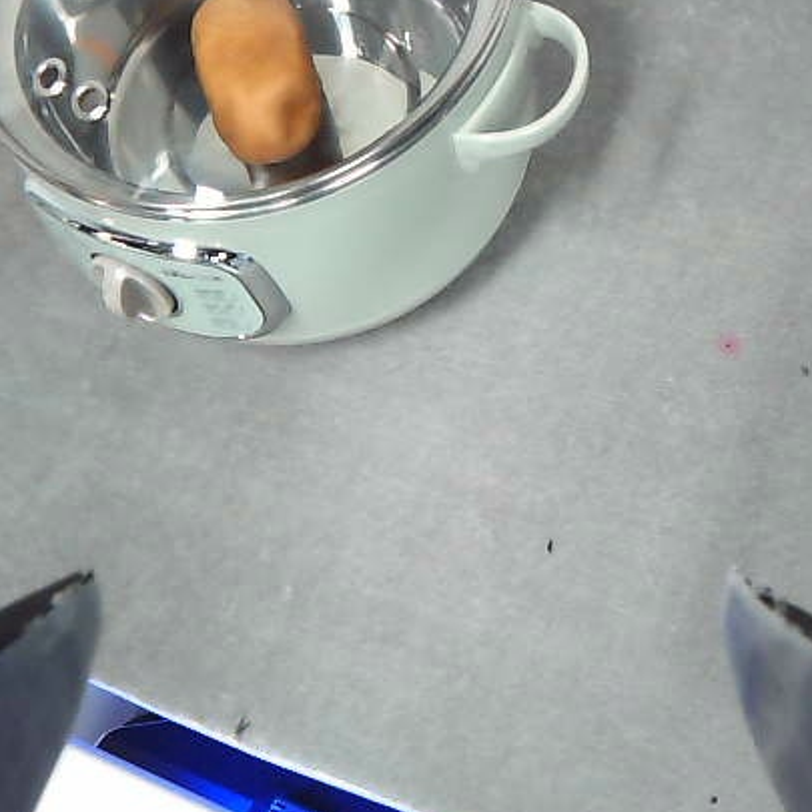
- if the hand moves 16 inches straight ahead, does it still fall short of the pot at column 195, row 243
(A) Yes (B) No
- B
- How far must you still advance to be level with the lid at column 75, row 33?
(A) 13.4 inches (B) 26.5 inches
- A
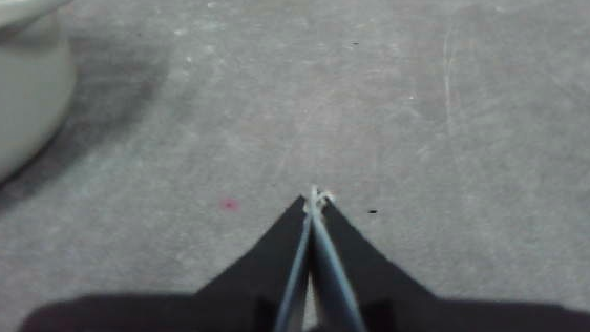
- if the hand moves 3 inches straight ahead, does it still fall short of the pot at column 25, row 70
(A) No (B) Yes
- B
